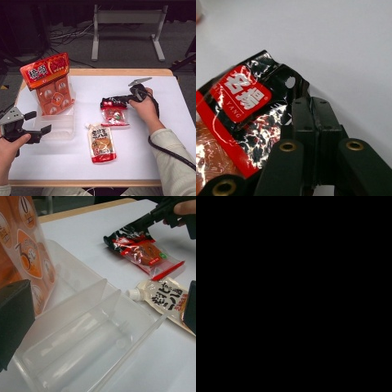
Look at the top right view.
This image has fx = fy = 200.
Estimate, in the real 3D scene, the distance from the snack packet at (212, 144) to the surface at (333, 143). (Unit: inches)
3.2in
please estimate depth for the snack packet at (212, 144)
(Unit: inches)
4.9in
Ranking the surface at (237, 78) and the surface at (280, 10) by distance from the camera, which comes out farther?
the surface at (280, 10)
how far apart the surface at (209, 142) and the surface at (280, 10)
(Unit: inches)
6.7in
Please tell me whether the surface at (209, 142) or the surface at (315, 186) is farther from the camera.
the surface at (209, 142)
